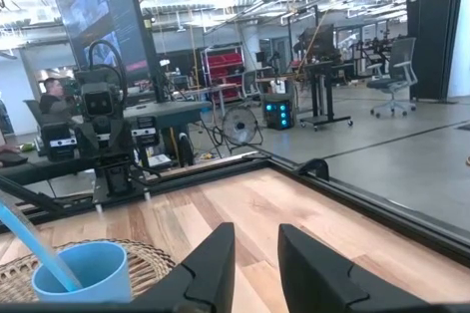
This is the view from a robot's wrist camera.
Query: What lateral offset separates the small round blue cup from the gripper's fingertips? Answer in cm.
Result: 13.8 centimetres to the left
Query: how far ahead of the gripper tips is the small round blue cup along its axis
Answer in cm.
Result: 17.2 centimetres
